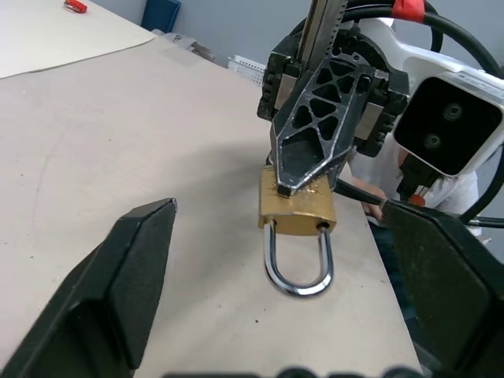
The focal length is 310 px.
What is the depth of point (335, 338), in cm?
21.2
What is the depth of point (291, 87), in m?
0.140
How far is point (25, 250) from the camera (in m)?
0.161
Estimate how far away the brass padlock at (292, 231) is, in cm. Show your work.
Actual span ≈ 2.1 cm
Endpoints: (264, 231), (329, 231)
Span in the image = 329 - 264 = 65 px
Distance = focal length × actual span / span in the image = 310 × 2.1 / 65 = 10.0 cm
